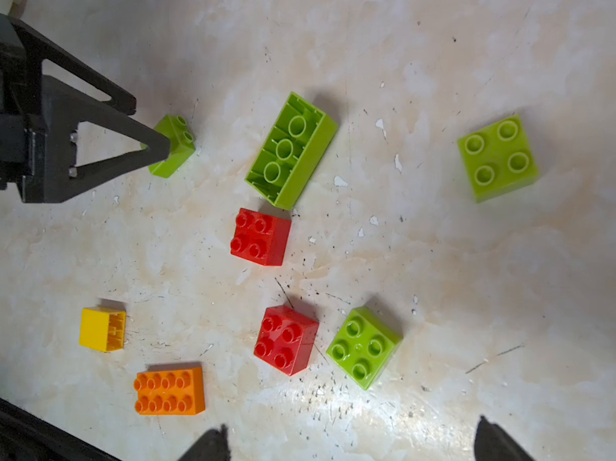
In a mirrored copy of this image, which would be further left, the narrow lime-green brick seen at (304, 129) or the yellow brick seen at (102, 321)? the narrow lime-green brick
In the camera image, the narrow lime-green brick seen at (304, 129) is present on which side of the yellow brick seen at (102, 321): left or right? right
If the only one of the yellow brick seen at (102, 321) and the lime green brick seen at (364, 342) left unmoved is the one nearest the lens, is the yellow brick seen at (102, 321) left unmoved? no
